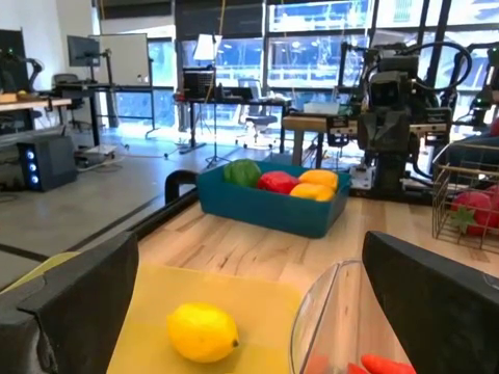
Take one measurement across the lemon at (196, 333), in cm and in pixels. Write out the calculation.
Real size ≈ 6.1 cm
Edge pixels: (168, 333), (237, 333)
Size in pixels = 237 − 168 = 69 px
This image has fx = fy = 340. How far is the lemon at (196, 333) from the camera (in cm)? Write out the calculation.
Depth = focal length × real size / size in pixels = 340 × 6.1 / 69 = 30.1 cm
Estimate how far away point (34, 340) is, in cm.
5.8
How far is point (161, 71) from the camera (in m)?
4.844
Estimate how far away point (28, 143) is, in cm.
318.0
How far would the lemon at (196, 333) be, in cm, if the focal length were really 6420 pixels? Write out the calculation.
Depth = focal length × real size / size in pixels = 6420 × 6.1 / 69 = 567.6 cm
